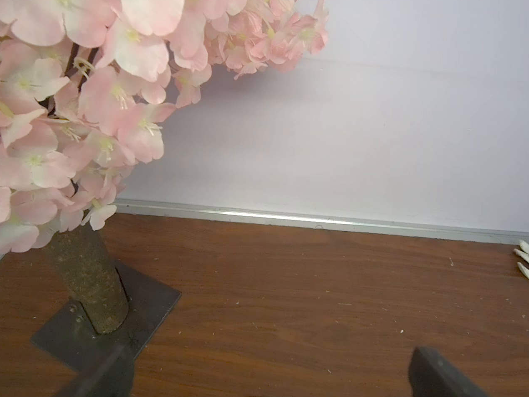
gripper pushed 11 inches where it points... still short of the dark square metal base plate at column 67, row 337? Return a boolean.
false
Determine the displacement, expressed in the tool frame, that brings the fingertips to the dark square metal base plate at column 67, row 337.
left by 26.7 centimetres, down by 24.7 centimetres, forward by 18.4 centimetres
